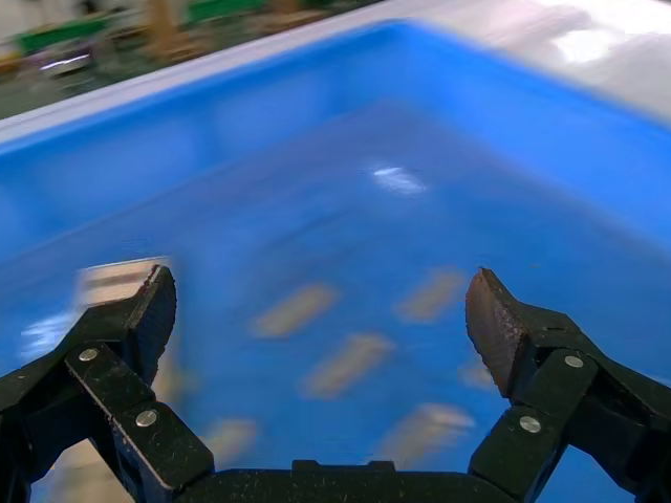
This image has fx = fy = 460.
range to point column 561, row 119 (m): 0.339
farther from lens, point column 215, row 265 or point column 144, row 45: point column 144, row 45
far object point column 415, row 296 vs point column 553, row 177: point column 553, row 177
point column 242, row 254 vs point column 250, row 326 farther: point column 242, row 254
